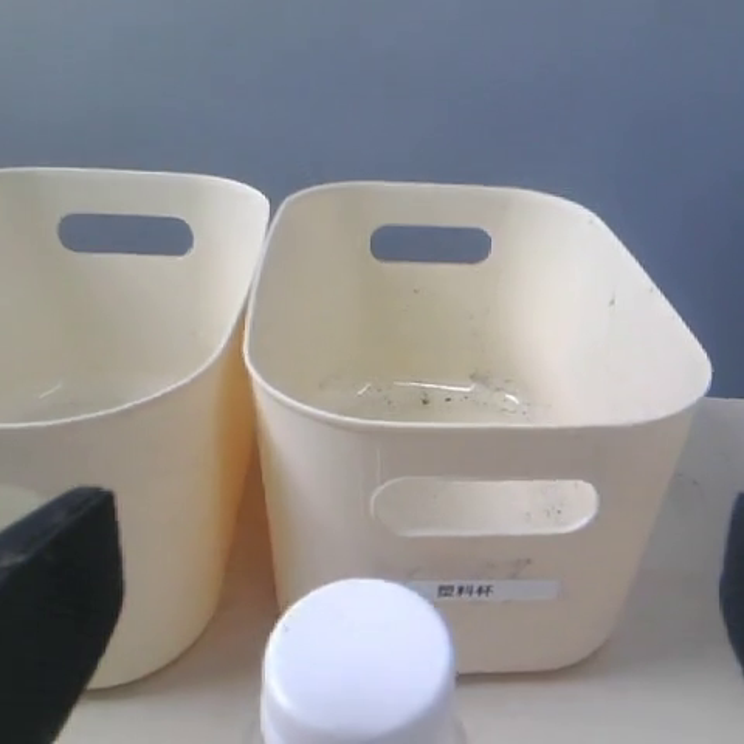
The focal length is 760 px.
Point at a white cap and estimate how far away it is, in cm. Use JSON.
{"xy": [358, 659], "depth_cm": 15.4}
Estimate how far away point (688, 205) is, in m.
0.767
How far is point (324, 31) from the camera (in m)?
0.697
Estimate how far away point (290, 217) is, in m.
0.409
